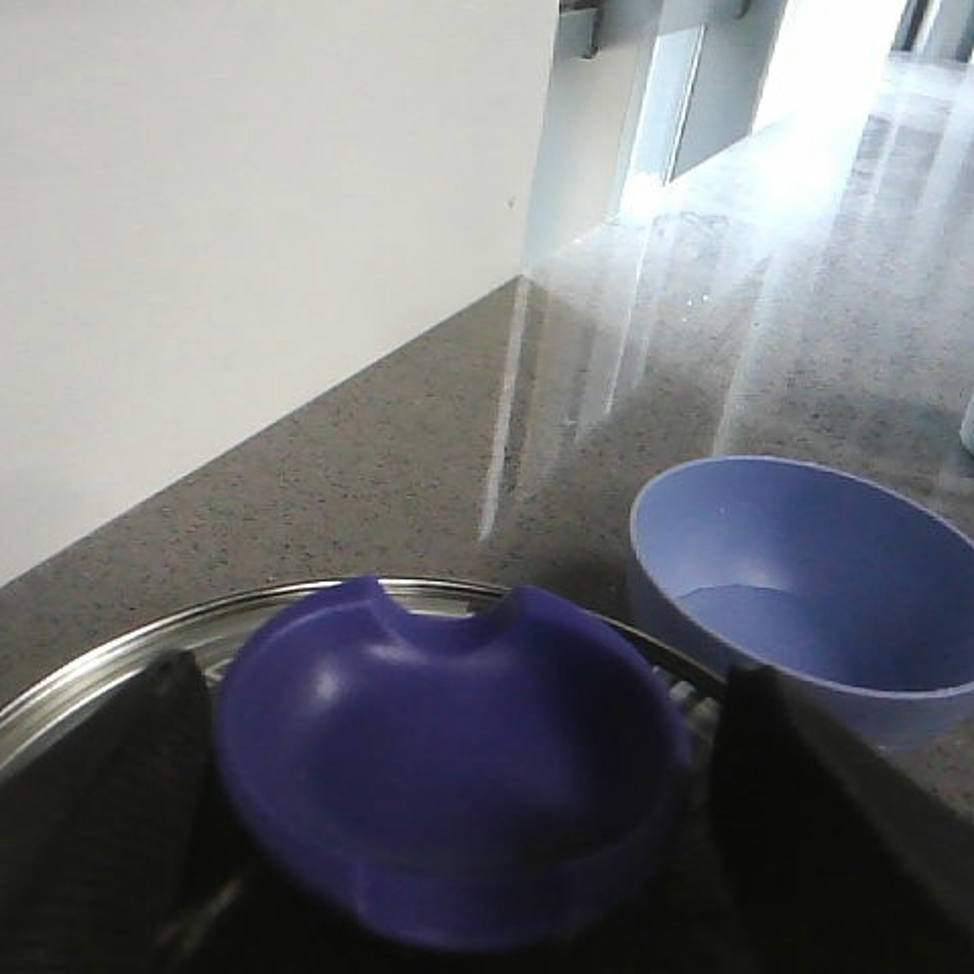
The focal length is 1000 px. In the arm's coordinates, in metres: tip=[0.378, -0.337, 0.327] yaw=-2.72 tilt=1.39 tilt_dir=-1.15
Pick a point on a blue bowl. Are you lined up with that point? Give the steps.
Blue bowl: at (800, 568)
Spot straight below the gripper: (463, 783)
Gap right in the picture ≈ 0.164 m
Gap up in the picture ≈ 0.276 m
Picture right, in the arm's axes = (cos(yaw), sin(yaw)) = (cos(-2.72), sin(-2.72)) = (-0.912, -0.409)
Picture up, in the arm's axes = (-sin(yaw), cos(yaw)) = (0.409, -0.912)
Move = gap right · picture right + gap up · picture up = 0.164 · (-0.912, -0.409) + 0.276 · (0.409, -0.912) = (-0.037, -0.319) m
Goal = tip + move = (0.378, -0.337) + (-0.037, -0.319) = (0.341, -0.656) m
Distance to move = √((-0.037)² + (-0.319)²) = 0.321 m
Lined up (within 0.02 m)? 0.321 ≥ 0.02, so no
